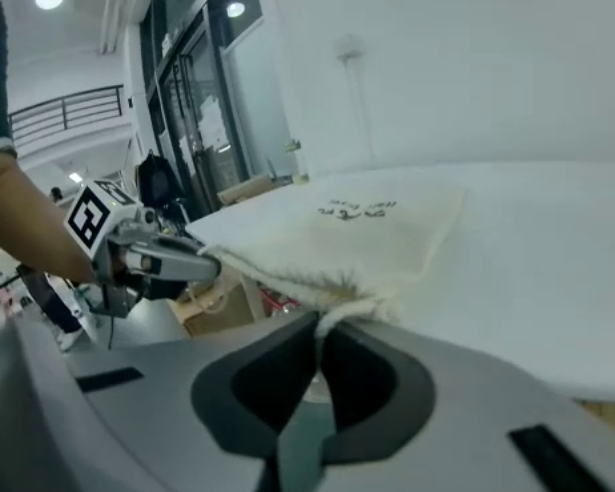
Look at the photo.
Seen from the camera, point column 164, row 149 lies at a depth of 3.27 m.
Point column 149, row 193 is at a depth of 2.56 m.
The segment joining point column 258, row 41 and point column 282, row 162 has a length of 0.99 m.
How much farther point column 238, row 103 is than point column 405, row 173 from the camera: 0.98 m.
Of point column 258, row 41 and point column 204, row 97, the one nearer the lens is point column 258, row 41.
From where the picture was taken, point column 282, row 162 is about 1.50 m away.
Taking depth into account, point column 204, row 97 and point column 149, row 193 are 1.70 m apart.
